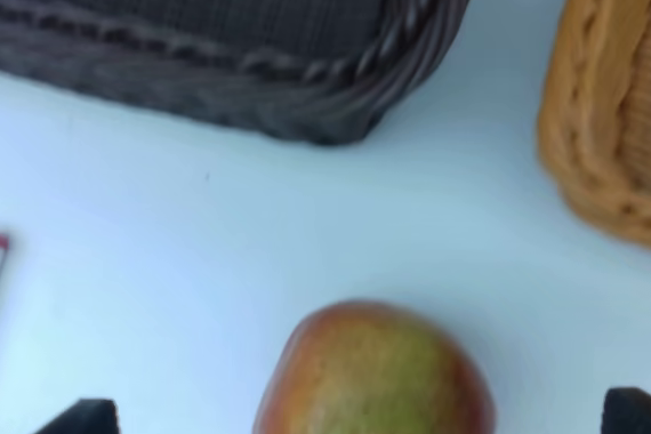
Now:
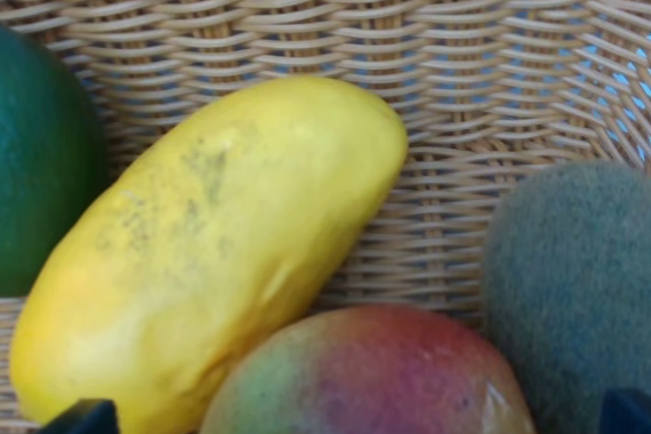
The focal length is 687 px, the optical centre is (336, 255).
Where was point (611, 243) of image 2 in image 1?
out of view
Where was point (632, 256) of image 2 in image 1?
out of view
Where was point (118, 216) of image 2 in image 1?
out of view
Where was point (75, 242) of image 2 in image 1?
out of view
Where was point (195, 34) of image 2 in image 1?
out of view
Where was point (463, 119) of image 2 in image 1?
out of view
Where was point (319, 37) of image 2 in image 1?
out of view
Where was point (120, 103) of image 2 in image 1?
out of view
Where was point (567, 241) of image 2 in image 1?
out of view
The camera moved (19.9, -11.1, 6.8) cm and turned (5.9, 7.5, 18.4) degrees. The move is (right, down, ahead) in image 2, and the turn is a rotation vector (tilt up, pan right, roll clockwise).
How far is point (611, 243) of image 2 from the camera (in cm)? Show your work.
Match in image 1: out of view, so can't triangulate
Depth ≈ 17.1 cm
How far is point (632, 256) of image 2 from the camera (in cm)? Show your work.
Match in image 1: out of view, so can't triangulate
Depth ≈ 16.9 cm
